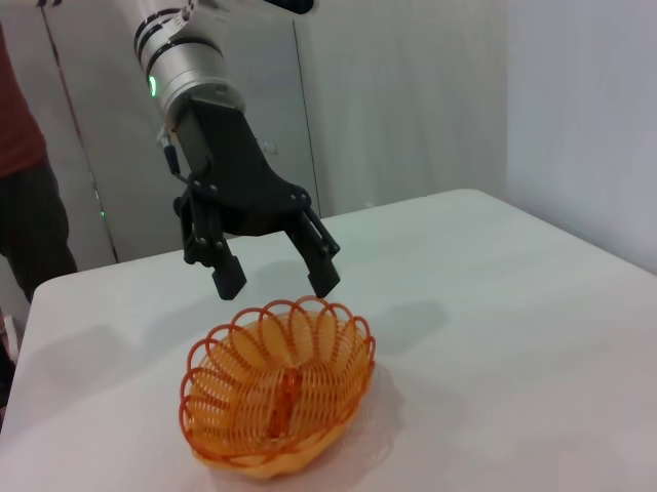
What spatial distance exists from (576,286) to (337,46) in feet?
3.717

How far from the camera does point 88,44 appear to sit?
5.515 ft

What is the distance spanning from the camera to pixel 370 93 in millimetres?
1444

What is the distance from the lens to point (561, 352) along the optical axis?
0.531 meters

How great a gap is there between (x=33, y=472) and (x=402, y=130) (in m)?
1.018

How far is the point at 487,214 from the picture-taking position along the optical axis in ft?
2.720

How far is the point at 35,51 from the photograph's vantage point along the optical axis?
164.8 centimetres

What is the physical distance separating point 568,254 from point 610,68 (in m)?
0.202

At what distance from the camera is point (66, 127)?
173.0cm

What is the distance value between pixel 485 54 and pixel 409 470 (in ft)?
2.346

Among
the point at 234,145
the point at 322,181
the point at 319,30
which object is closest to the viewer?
the point at 234,145

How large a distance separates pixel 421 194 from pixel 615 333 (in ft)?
2.518

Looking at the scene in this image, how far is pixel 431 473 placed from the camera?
0.419m

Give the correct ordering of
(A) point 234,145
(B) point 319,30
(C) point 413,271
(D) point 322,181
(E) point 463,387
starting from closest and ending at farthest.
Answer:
(A) point 234,145 < (E) point 463,387 < (C) point 413,271 < (B) point 319,30 < (D) point 322,181

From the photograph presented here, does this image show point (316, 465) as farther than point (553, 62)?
No

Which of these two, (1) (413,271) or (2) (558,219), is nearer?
(1) (413,271)

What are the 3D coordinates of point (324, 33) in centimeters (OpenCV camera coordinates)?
(-2.8, -57.0, 165.5)

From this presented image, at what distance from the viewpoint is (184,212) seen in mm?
406

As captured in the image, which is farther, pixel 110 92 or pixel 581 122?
pixel 110 92

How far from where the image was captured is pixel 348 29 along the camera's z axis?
1.495 meters

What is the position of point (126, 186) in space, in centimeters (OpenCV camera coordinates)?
(-61.4, -18.2, 183.9)

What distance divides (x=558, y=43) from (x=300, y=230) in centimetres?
46.0

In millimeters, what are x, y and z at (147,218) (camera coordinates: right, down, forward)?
(-573, -88, 1899)
